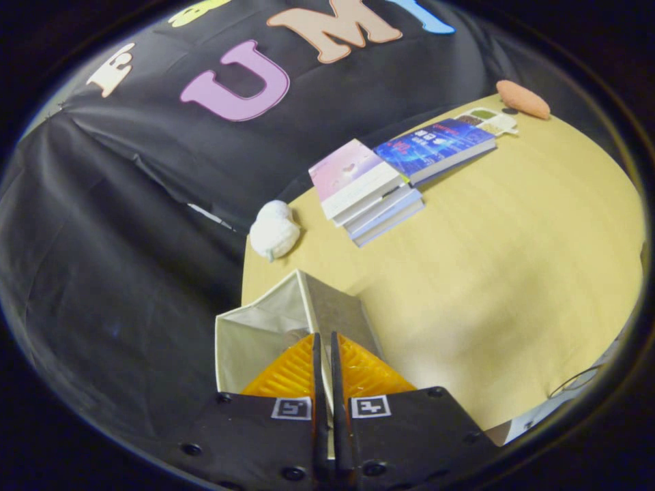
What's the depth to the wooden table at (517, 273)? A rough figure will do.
Depth: 249 mm.
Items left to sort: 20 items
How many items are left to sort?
There are 20 items left to sort.
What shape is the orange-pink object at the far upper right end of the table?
It is a rounded, elongated oval.
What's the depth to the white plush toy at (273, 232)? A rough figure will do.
Looks like 561 mm.
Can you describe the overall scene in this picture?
A fisheye view looks over a light wooden table holding a few books, a white soft-looking object, an open fabric box and some smaller items. Black fabric with colourful letters hangs behind it, and a gripper with orange fingers reaches in from the bottom.
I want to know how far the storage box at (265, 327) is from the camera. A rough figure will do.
Close to 375 mm.
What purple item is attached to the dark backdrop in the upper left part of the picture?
It is a large letter U.
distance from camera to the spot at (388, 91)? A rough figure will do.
Close to 590 mm.
